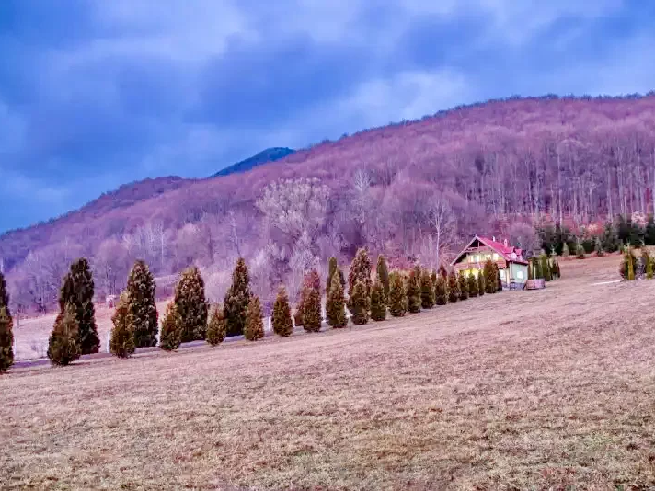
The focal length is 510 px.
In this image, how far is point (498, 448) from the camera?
6776 mm

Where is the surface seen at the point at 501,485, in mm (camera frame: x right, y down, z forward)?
(1886, 2605, 5562)

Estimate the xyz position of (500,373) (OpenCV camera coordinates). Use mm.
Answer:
(3885, 2878, 11517)

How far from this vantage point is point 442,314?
30158mm

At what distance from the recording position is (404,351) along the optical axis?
52.4ft

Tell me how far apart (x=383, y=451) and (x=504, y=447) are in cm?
160

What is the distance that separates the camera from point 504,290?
44.1 meters

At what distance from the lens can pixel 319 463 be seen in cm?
667

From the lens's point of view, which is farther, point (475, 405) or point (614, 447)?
point (475, 405)

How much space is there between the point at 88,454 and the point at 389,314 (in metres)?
28.2

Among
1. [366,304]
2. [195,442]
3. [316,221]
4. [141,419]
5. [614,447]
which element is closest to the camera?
[614,447]

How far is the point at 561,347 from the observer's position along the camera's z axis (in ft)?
46.5

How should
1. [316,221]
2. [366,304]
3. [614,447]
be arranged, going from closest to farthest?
[614,447]
[366,304]
[316,221]

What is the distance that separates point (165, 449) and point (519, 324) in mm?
15779

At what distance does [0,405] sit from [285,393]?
6376mm

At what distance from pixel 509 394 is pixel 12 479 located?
8.05 meters

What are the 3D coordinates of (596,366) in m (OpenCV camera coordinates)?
(5.91, 2.66, 11.32)

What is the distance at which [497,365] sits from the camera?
1248 cm

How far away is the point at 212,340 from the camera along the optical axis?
24.1 m

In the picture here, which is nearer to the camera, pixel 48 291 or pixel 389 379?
pixel 389 379

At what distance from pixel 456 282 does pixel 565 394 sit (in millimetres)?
28976

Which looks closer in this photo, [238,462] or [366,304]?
[238,462]

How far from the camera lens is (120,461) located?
7.15 meters
